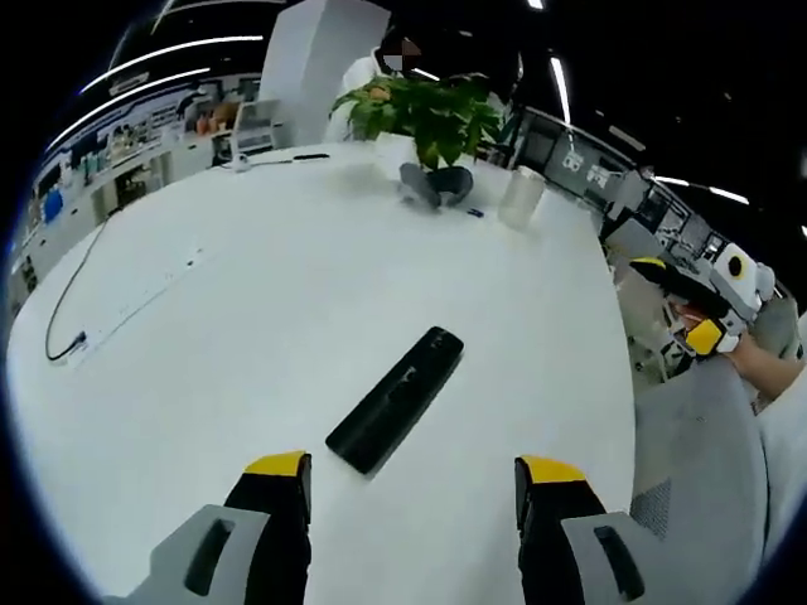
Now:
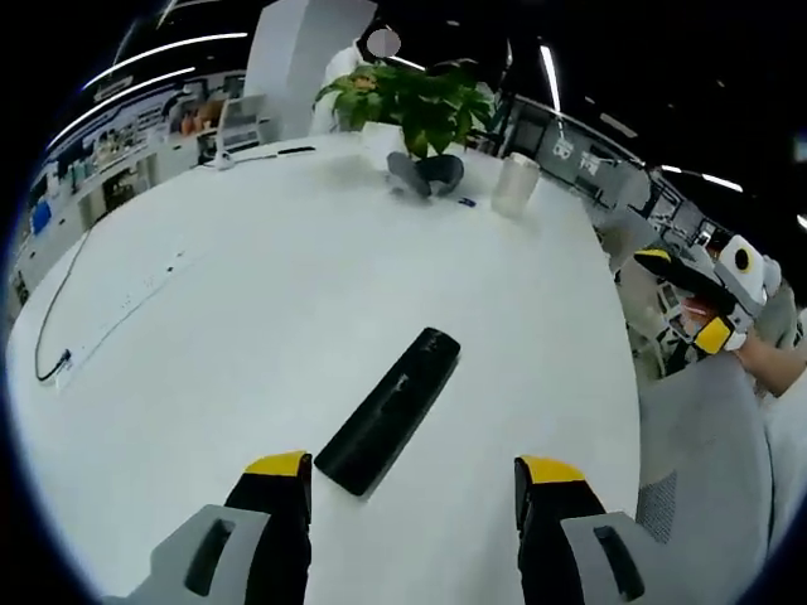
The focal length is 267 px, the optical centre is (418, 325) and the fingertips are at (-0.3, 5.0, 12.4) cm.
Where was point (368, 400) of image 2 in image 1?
[376, 390]
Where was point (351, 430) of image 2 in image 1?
[359, 417]
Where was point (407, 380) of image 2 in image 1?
[414, 371]
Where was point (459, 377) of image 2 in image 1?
[462, 374]
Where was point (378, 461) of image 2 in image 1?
[384, 444]
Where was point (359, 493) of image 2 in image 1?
[365, 471]
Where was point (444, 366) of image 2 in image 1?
[448, 361]
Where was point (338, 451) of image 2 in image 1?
[347, 434]
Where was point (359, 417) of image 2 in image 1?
[367, 406]
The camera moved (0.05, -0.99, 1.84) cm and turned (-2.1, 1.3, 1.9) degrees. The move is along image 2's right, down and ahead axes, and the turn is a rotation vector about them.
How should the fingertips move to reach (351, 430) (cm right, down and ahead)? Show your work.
Match in image 1: (359, 417)
Lens distortion: too large to triangulate
Depth ≈ 16.2 cm
Right of the camera ≈ -4.4 cm
Down from the camera ≈ 6.9 cm
From the fingertips = (right, down, depth) − fingertips = (-4.4, 6.9, 16.2) − (-0.3, 5.0, 12.4) = (-4.1, 1.9, 3.8) cm
Between the fingers? no
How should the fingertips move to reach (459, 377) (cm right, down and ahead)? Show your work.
Match in image 1: (462, 374)
Lens distortion: small
Without the rotation = (462, 374) rotated by (2.1, -1.3, -1.9) degrees = (457, 362)
Shift in y = 362 − 377 = -15 px
Pixels from centre = 362 − 325 = 37 px
Depth = (focal length × move down − pixels from centre × move ahead) ÷ shift = (267 × (-0.99) − 37 × 1.84) ÷ (-15) = (-264.33 − 68.08) ÷ (-15) = -332.41 ÷ (-15) = 22.2 cm
Right of the camera = (x − centre x) × depth ÷ focal length = (459 − 418) × 22.2 ÷ 267 = 3.4 cm
Down from the camera = (y − centre y) × depth ÷ focal length = (377 − 325) × 22.2 ÷ 267 = 4.3 cm
From the fingertips = (right, down, depth) − fingertips = (3.4, 4.3, 22.2) − (-0.3, 5.0, 12.4) = (3.7, -0.7, 9.8) cm
Between the fingers? no
